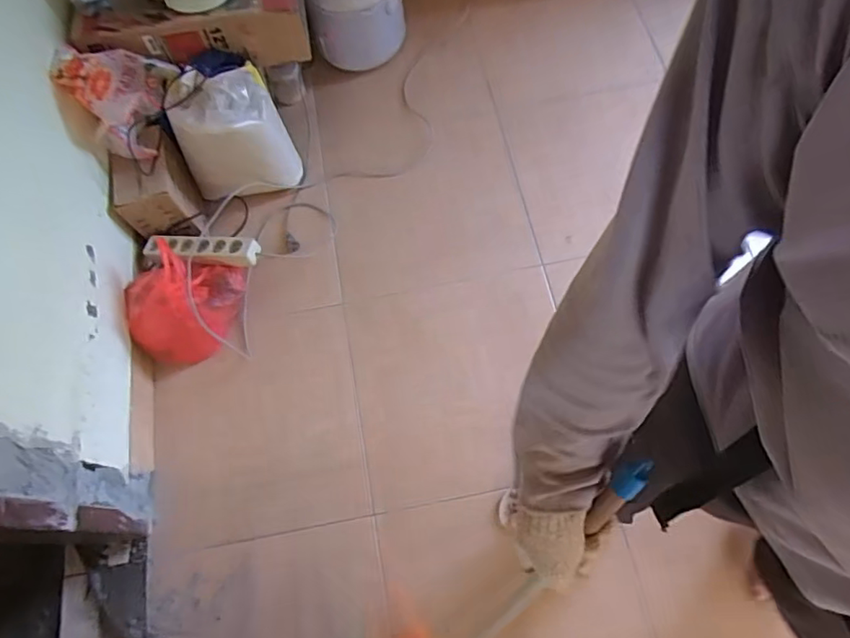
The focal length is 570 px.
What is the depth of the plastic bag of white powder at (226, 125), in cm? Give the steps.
Edges: (194, 70), (253, 194)
Physical span ≈ 32.6 cm
Apparent span = √((253 − 194)² + (194 − 70)²) = 137 px
Depth = focal length × physical span ÷ apparent span = 570 × 32.6 ÷ 137 = 135.6 cm
